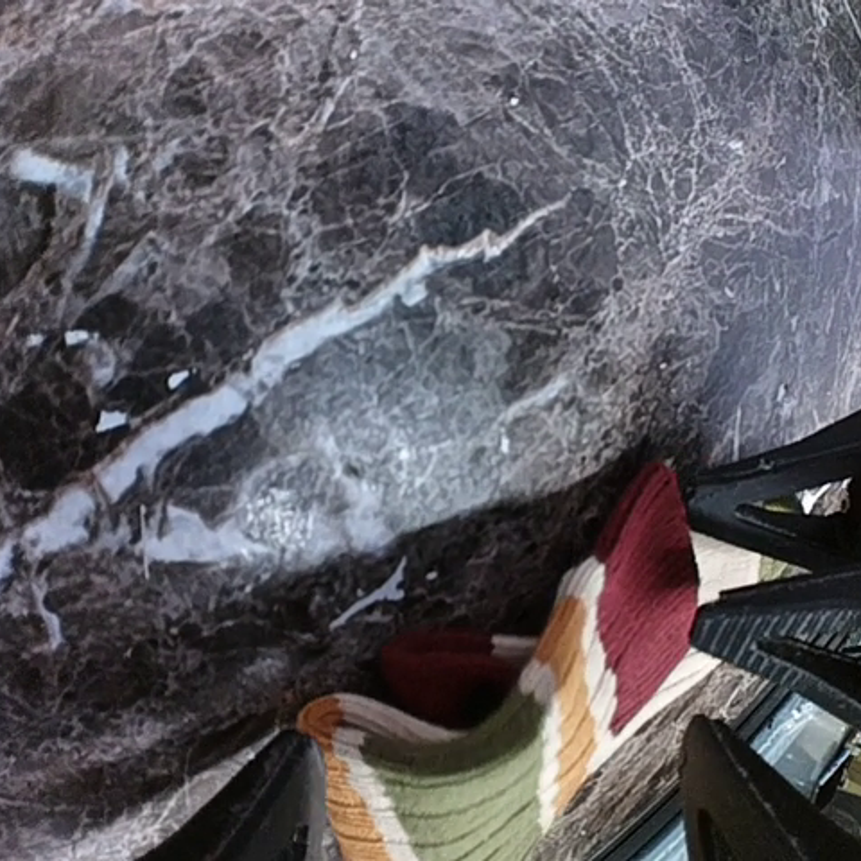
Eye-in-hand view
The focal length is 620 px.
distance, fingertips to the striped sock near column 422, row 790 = 19 millimeters.
